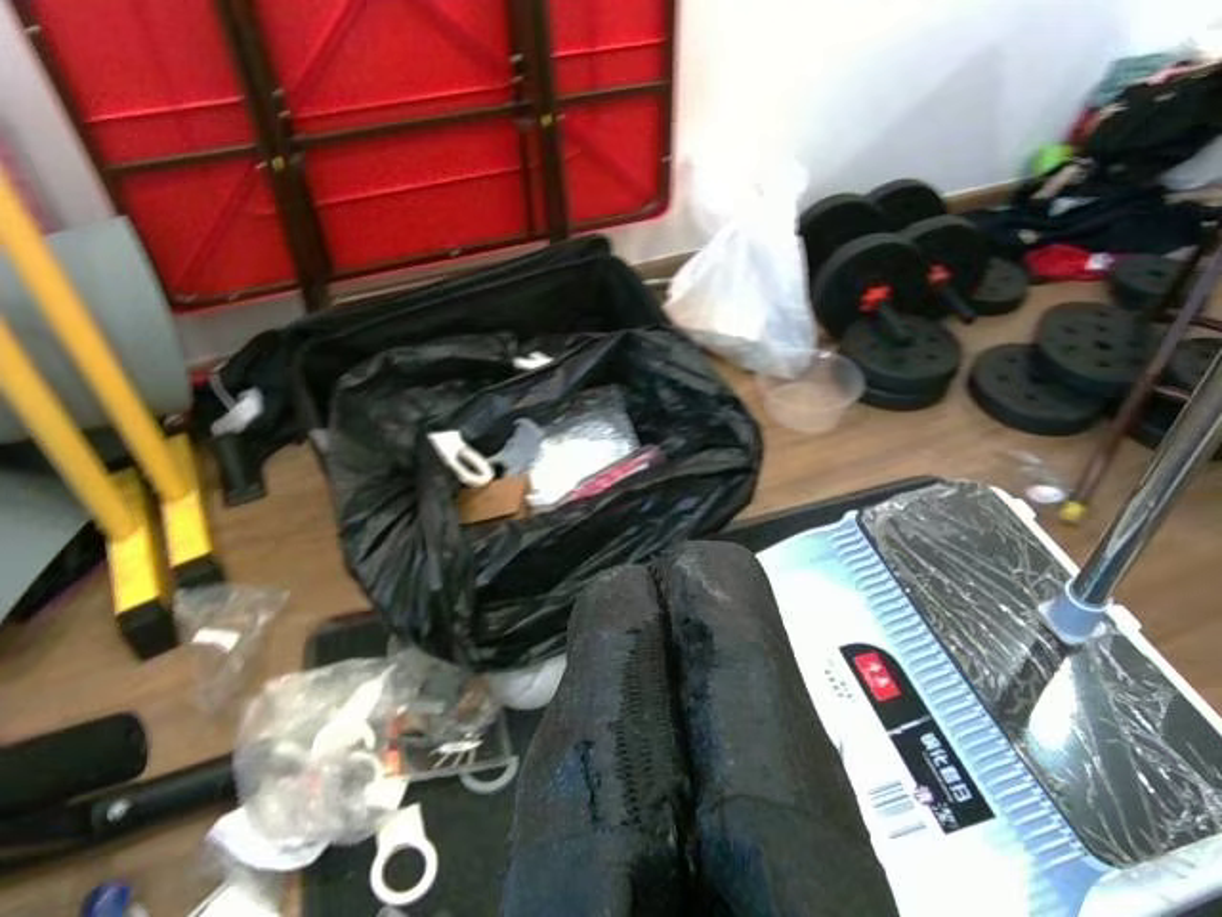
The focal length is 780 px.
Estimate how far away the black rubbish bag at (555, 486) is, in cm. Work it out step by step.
True size ≈ 47.4 cm
Edge pixels: (340, 530), (760, 446)
Apparent size = √((760 − 340)² + (530 − 446)²) = 428 px
Distance from the camera = focal length × true size / apparent size = 780 × 47.4 / 428 = 86.4 cm
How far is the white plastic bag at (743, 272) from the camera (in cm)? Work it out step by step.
True size ≈ 21.6 cm
Edge pixels: (674, 277), (804, 269)
Apparent size = √((804 − 674)² + (277 − 269)²) = 130 px
Distance from the camera = focal length × true size / apparent size = 780 × 21.6 / 130 = 129.6 cm
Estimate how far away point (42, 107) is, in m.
0.99
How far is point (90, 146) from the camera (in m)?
0.98
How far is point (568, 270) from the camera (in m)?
1.05
